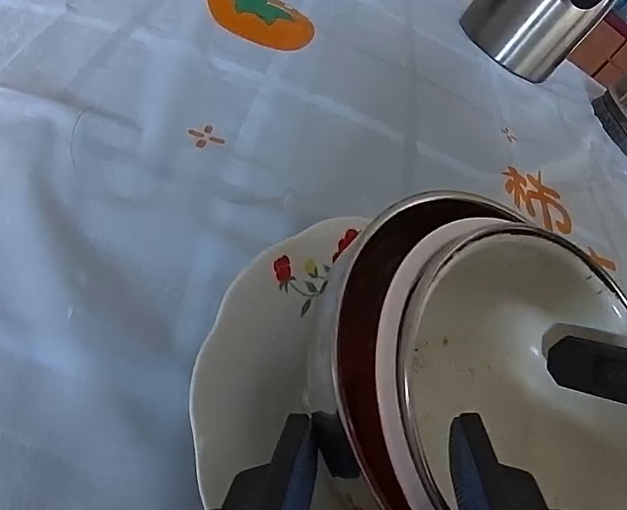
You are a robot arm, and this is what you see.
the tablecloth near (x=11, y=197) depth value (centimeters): 19.2
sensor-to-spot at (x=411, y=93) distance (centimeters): 37.4
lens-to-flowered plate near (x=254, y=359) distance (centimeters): 15.5
